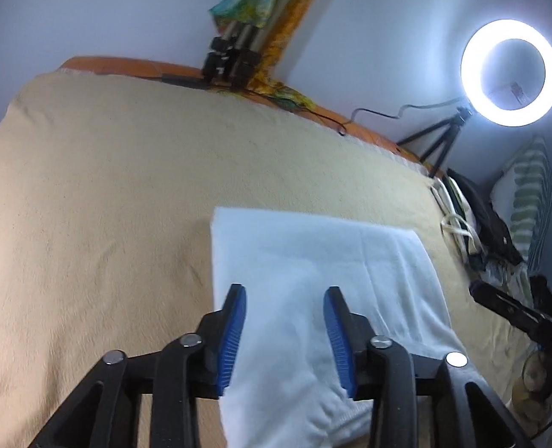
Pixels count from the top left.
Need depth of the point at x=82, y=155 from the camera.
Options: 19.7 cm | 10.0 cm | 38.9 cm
19.7 cm
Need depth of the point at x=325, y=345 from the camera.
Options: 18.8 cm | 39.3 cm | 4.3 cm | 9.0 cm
18.8 cm
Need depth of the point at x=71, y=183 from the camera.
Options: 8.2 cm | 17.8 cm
17.8 cm
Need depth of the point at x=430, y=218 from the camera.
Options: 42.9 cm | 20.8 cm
42.9 cm
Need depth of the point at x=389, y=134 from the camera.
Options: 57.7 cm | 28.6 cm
57.7 cm
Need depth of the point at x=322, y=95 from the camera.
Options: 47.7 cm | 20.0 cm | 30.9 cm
47.7 cm
